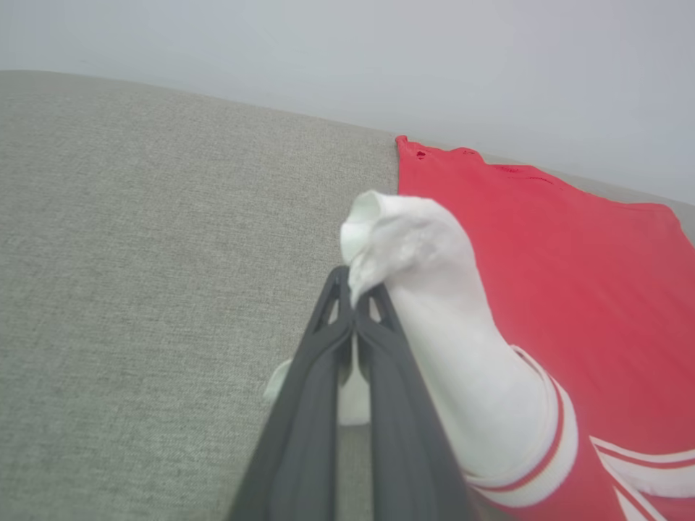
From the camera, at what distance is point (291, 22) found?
485 millimetres

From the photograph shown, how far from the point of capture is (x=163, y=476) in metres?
0.15

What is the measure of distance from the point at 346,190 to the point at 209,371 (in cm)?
18.1

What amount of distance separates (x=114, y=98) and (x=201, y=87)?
226 mm

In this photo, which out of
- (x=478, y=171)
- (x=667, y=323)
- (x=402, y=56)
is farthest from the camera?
(x=402, y=56)

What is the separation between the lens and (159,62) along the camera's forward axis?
0.53 m

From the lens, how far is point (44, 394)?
166mm

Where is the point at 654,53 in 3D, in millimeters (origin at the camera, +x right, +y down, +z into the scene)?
(468, -318, 483)

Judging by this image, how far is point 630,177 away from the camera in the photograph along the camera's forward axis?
641 mm

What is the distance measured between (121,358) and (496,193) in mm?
332

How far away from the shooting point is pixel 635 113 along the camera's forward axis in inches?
21.75

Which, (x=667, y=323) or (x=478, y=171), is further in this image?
(x=478, y=171)

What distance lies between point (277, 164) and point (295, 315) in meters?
0.16

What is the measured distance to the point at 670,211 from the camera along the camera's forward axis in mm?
398

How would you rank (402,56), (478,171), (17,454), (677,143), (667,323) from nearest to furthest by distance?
(17,454)
(667,323)
(478,171)
(402,56)
(677,143)

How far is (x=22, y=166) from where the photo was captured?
0.26 m

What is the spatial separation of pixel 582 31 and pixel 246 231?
1.839 ft

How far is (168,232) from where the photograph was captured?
0.780 feet

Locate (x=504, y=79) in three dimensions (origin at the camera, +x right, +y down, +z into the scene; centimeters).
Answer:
(24.3, -28.2, 52.5)

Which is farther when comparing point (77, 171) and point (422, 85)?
point (422, 85)

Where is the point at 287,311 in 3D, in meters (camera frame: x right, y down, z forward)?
(-0.035, 0.030, 0.214)

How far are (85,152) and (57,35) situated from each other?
400 mm

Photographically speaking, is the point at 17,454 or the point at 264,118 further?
the point at 264,118
